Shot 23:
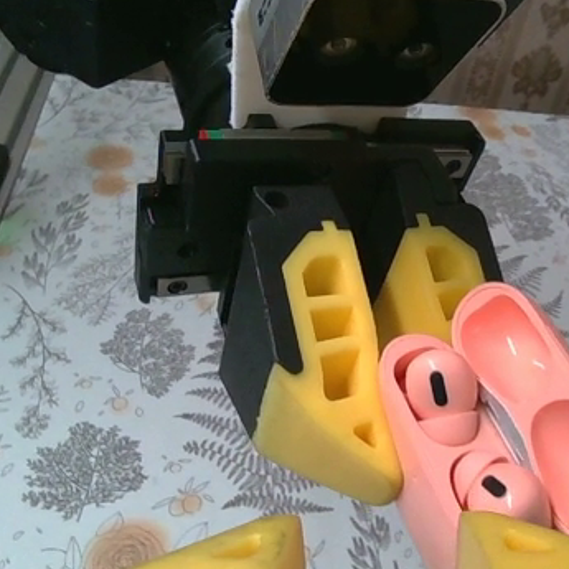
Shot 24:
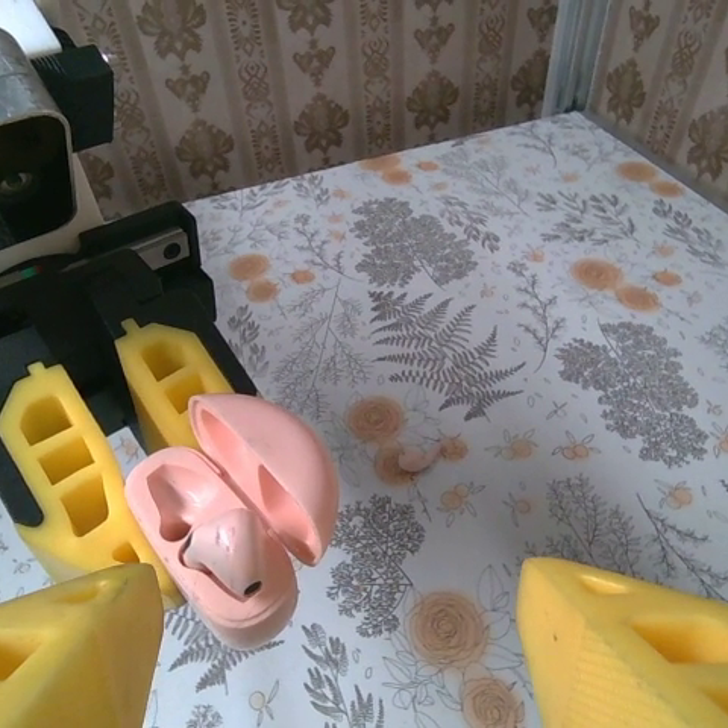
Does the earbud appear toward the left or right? Left.
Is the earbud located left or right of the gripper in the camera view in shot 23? Right.
